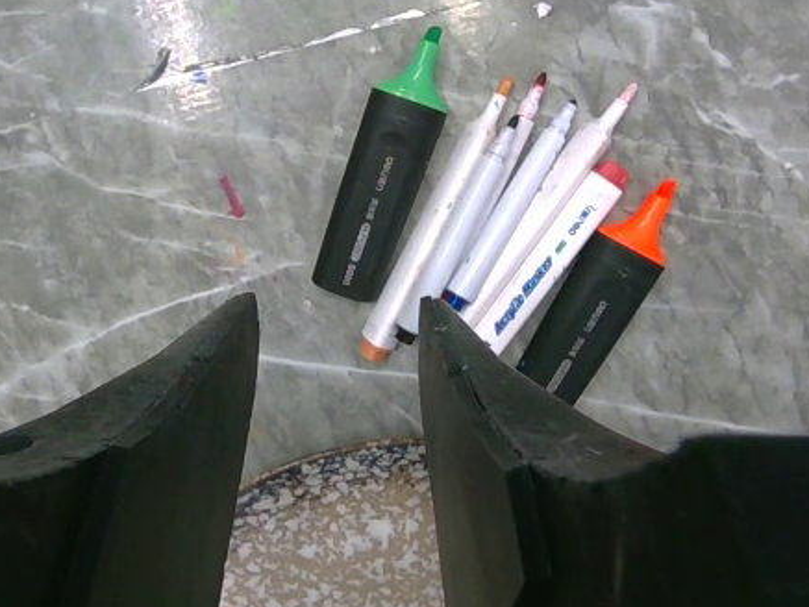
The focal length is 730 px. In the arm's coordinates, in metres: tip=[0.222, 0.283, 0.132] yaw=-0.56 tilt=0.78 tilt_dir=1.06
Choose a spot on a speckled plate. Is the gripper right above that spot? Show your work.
Speckled plate: at (328, 561)
Going straight down, the gripper lands at: (362, 248)
Error right in the picture ≈ -0.013 m
Error up in the picture ≈ -0.120 m
Picture right, in the arm's axes = (cos(yaw), sin(yaw)) = (cos(-0.56), sin(-0.56)) = (0.847, -0.531)
Picture up, in the arm's axes = (-sin(yaw), cos(yaw)) = (0.531, 0.847)
Move = error right × picture right + error up × picture up = -0.013 × (0.847, -0.531) + (-0.120) × (0.531, 0.847) = (-0.075, -0.095) m
Goal = tip + move = (0.222, 0.283) + (-0.075, -0.095) = (0.147, 0.188) m
Distance to move = √((-0.075)² + (-0.095)²) = 0.121 m
Lined up (within 0.02 m)? 0.121 ≥ 0.02, so no
